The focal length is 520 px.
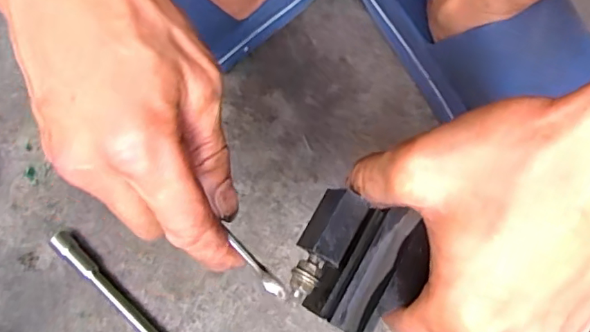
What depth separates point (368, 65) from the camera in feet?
1.454

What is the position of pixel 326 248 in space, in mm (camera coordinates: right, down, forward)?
(13, 34, 215)

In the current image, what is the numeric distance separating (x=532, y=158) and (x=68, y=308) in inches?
12.48

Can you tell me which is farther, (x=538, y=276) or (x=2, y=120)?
(x=2, y=120)

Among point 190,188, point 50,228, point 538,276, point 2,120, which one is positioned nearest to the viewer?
point 538,276

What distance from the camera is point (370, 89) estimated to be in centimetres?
43.1

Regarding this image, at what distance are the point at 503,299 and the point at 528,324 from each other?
1.5 centimetres

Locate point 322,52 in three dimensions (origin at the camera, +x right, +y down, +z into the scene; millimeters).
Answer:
(24, -99, 453)

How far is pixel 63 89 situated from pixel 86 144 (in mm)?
24

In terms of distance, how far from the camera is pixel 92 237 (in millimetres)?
379

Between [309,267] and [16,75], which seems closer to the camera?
[309,267]

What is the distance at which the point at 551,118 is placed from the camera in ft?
0.587

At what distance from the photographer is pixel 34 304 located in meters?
0.360

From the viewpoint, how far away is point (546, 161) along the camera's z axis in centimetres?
17.5

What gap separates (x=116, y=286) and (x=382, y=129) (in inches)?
9.06

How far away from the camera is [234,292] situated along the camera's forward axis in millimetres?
361

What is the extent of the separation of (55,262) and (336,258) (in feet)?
0.811

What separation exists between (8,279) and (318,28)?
32.0cm

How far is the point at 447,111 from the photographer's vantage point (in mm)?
400

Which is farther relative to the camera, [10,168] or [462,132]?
[10,168]

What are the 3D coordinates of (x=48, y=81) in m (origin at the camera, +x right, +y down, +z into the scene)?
(-0.095, -0.033, 0.198)

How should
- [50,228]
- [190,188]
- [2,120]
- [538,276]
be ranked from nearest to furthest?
[538,276] → [190,188] → [50,228] → [2,120]

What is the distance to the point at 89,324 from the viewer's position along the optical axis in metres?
0.354
